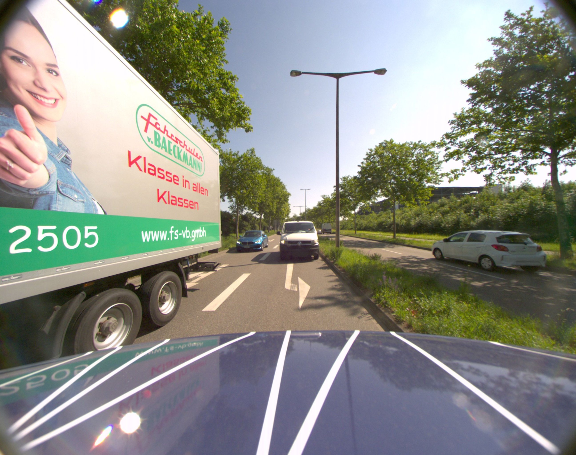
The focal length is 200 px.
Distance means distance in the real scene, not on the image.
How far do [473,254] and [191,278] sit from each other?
10062 mm

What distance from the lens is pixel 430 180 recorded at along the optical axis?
70.9 ft

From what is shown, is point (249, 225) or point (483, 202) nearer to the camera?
point (483, 202)

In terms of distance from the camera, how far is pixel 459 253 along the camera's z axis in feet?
28.0

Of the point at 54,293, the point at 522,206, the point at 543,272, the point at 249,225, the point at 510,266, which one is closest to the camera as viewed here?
the point at 54,293

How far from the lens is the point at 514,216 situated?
1977 centimetres

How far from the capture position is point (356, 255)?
10.2 meters

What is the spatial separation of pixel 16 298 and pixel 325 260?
8.65m

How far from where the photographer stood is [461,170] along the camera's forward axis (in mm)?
12596

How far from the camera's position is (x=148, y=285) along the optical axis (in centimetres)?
347

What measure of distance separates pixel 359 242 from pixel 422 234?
56.6ft

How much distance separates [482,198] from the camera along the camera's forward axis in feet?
97.0

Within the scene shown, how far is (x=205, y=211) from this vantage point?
4.61 metres

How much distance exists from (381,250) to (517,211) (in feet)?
57.2

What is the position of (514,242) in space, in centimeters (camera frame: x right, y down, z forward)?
(759, 41, 680)

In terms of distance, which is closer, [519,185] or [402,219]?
[519,185]

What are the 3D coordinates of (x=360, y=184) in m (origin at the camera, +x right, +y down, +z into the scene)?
(8.13, -5.16, 23.01)

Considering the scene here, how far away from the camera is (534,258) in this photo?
5900 millimetres

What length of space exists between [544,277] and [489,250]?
1697mm

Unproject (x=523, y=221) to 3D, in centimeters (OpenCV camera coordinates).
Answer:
(2245, -82, 1940)

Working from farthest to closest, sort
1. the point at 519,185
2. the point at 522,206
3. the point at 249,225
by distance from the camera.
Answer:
the point at 249,225 → the point at 519,185 → the point at 522,206

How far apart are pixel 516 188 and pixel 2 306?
4067 centimetres

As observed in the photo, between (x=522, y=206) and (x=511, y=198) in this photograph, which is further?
(x=511, y=198)
